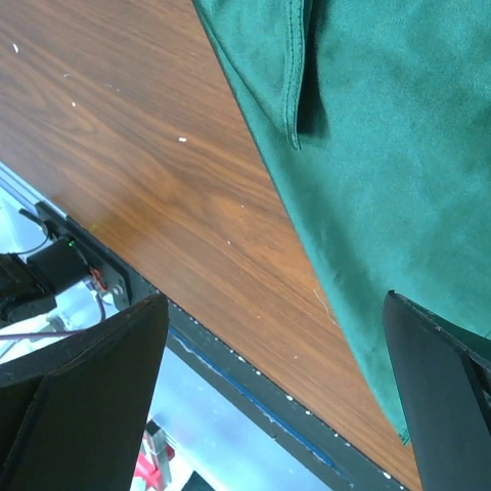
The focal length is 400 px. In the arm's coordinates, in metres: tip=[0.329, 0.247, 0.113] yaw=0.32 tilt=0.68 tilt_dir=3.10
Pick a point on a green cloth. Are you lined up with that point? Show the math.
Green cloth: pixel (423, 130)
Going straight down, the gripper lands at: (390, 194)
Gap right in the image ≈ 0.012 m
Gap up in the image ≈ 0.038 m
Image right, in the arm's axes = (cos(yaw), sin(yaw)) = (cos(0.32), sin(0.32)) = (0.949, 0.315)
Image up, in the arm's axes = (-sin(yaw), cos(yaw)) = (-0.315, 0.949)
Move = gap right * image right + gap up * image up = 0.012 * (0.949, 0.315) + 0.038 * (-0.315, 0.949) = (-0.001, 0.040) m
Target = tip + move = (0.329, 0.247) + (-0.001, 0.040) = (0.328, 0.287) m
Length of the move = sqrt((-0.001)^2 + 0.040^2) = 0.040 m
Lined up (within 0.02 m)? 0.040 >= 0.02, so no
